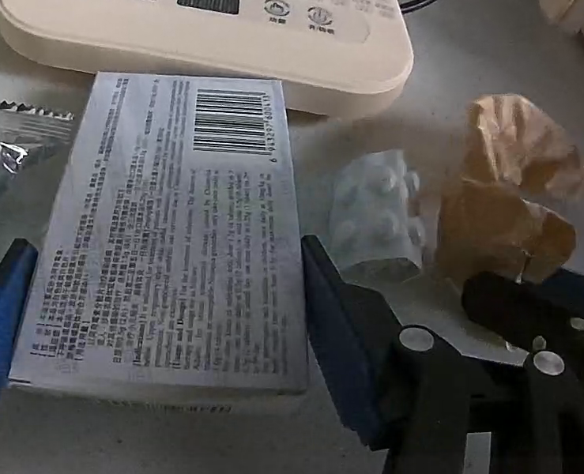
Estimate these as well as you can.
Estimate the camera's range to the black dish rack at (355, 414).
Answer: There isn't a black dish rack in this view.
